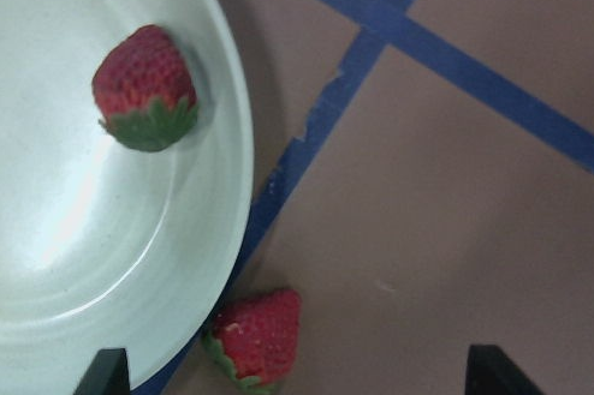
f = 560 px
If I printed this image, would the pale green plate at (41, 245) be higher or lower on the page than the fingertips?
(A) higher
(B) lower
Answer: A
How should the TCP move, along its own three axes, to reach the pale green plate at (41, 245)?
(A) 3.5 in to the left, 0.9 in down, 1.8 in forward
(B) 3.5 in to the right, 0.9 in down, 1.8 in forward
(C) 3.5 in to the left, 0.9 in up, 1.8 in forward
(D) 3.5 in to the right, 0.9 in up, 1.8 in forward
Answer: C
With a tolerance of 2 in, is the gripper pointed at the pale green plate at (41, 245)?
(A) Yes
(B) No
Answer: B
